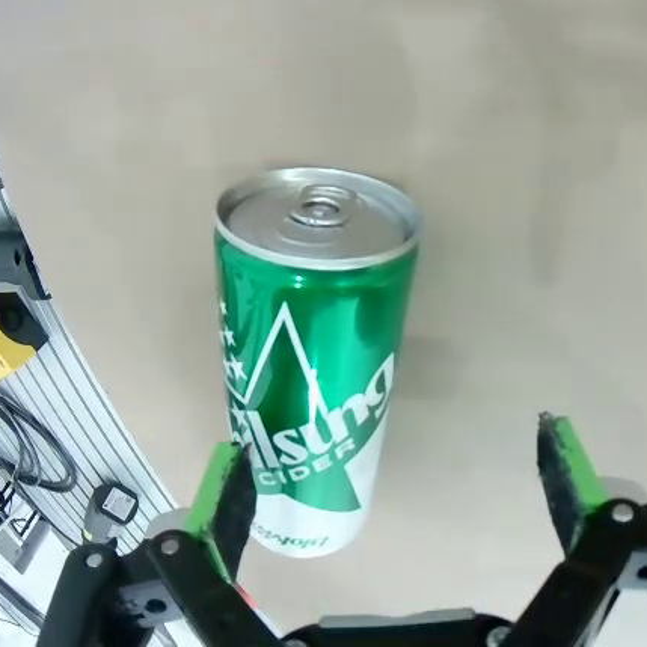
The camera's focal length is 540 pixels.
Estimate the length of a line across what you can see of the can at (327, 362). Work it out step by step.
Physical span ≈ 4.5 cm
Endpoints: (223, 362), (395, 362)
Span in the image = 395 − 223 = 172 px
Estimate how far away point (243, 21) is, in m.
0.13
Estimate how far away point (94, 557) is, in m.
0.09
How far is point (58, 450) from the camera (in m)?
0.52
